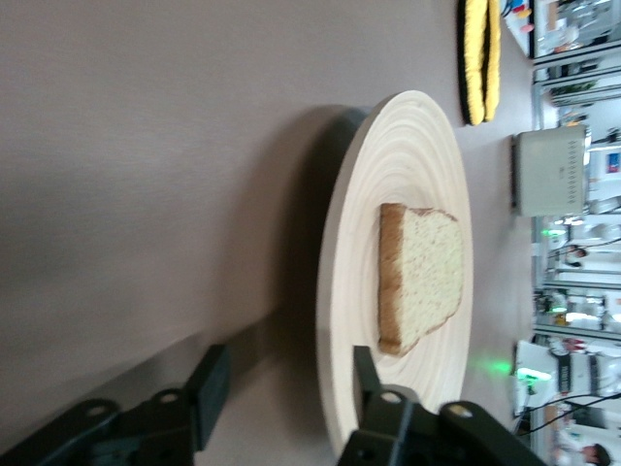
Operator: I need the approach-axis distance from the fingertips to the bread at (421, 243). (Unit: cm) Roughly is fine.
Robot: That'd be 15cm.
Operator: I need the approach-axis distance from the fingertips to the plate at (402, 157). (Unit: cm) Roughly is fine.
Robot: That'd be 15cm.
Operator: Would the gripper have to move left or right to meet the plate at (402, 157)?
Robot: Hmm, right.
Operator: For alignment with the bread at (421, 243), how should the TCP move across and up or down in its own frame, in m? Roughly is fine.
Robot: It's 0.10m to the right and 0.04m up.
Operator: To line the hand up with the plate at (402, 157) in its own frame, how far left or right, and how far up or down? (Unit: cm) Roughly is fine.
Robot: Go 8cm to the right and 11cm up.
